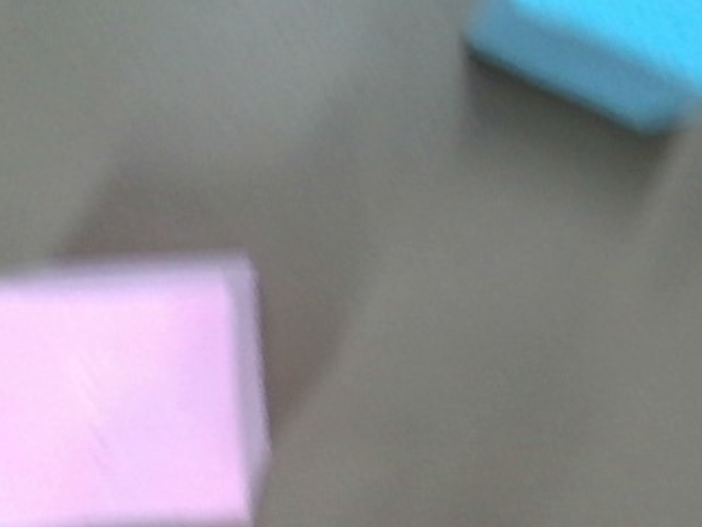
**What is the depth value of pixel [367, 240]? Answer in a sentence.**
The depth is 10.1 in.

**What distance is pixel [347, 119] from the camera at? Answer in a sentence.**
It's 10.0 in away.

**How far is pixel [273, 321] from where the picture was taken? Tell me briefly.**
Estimated at 10.2 in.

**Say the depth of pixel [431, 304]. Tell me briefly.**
10.2 in, roughly.

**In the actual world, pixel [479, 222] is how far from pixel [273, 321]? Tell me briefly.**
Roughly 2.7 in.

